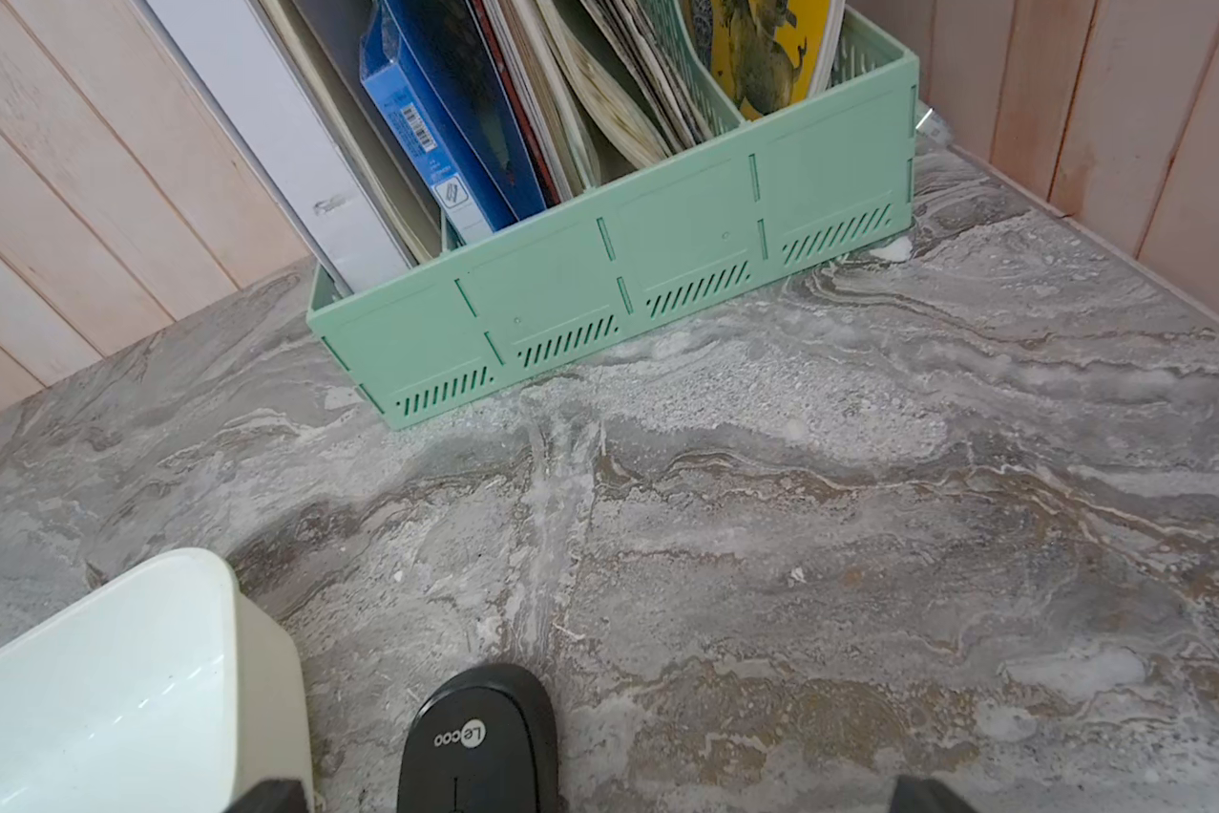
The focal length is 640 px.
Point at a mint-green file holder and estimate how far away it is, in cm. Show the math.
Position in the image: (795, 189)
Endpoints: (350, 376), (917, 100)
Size in pixels = √((917 − 350)² + (376 − 100)²) = 631 px
Physical size ≈ 32.7 cm
Distance from the camera = focal length × physical size ÷ size in pixels = 640 × 32.7 ÷ 631 = 33.2 cm
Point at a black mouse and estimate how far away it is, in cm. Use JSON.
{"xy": [477, 775], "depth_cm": 23.2}
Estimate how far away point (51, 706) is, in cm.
32.7
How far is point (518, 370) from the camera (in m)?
0.39
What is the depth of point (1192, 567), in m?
0.23
